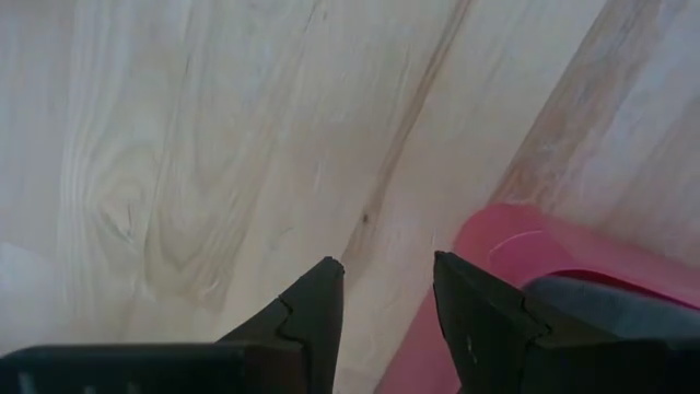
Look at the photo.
The estimated depth of the spot at pixel (211, 153) from the camera is 15.4 centimetres.
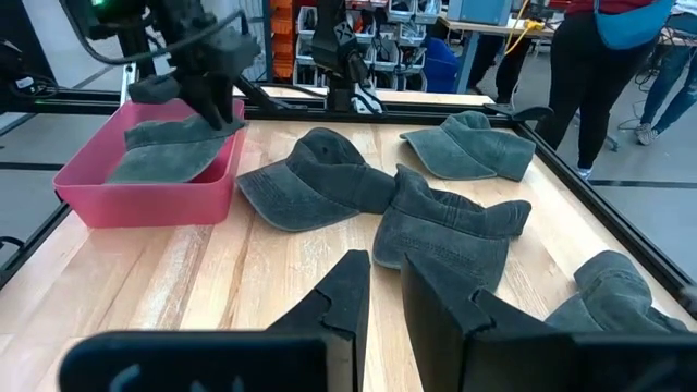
The estimated depth of the spot at pixel (616, 173) from the camera is 232.4 centimetres.
